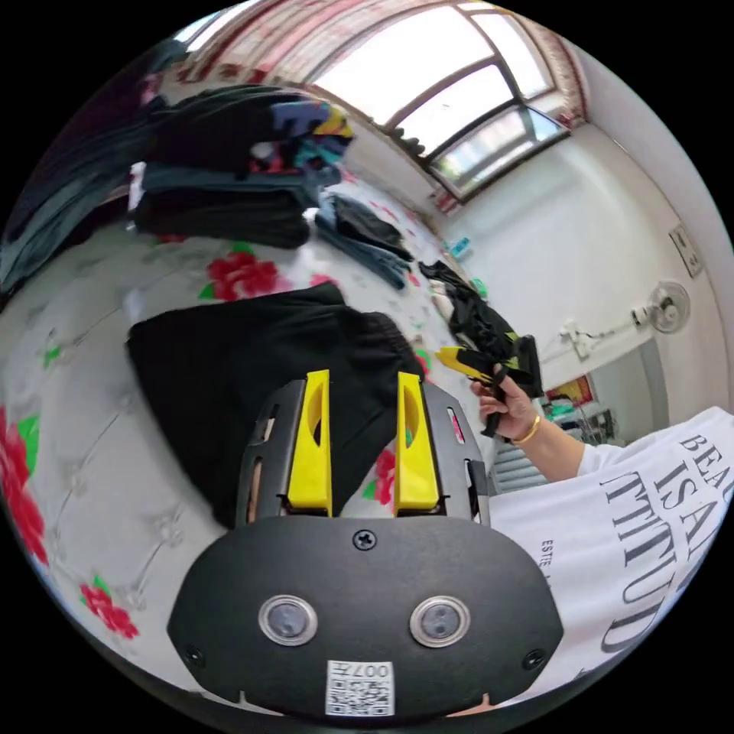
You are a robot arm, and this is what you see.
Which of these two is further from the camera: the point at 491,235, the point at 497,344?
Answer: The point at 491,235
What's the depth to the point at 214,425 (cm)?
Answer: 21.0 cm
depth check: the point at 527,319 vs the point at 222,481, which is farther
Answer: The point at 527,319
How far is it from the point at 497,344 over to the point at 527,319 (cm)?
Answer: 138.7 cm
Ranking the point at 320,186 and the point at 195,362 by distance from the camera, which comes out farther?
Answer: The point at 320,186
